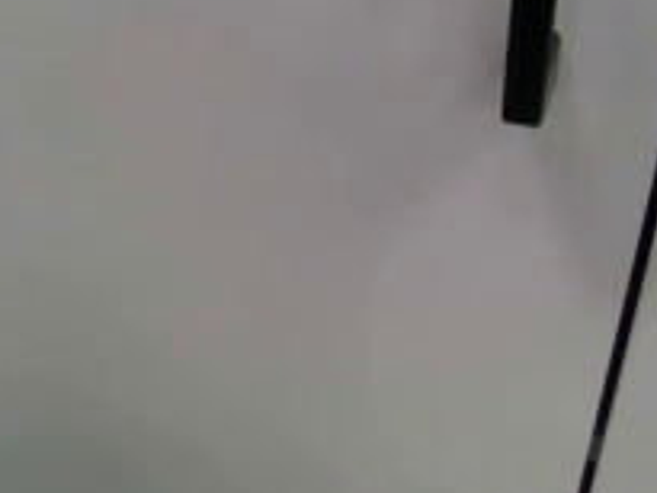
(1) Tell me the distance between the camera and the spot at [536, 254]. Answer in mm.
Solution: ~294 millimetres.
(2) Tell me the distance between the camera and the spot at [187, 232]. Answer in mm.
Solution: ~340 millimetres.
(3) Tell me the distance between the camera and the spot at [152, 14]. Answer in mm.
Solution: ~282 millimetres.
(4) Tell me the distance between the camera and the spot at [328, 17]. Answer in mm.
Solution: ~263 millimetres.
